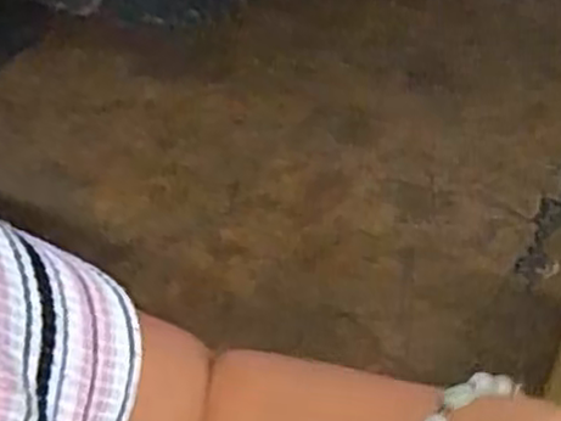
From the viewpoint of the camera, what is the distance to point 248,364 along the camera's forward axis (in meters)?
0.334

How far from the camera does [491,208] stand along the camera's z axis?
1.591m

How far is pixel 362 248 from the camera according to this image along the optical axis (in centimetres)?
155.4

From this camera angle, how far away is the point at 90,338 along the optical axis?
27.4 centimetres

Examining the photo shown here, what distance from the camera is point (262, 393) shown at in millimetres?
313

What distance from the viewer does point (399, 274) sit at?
1503mm

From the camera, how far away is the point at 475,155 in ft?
5.632

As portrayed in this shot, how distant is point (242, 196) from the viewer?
68.96 inches

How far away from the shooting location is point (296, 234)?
163.4cm
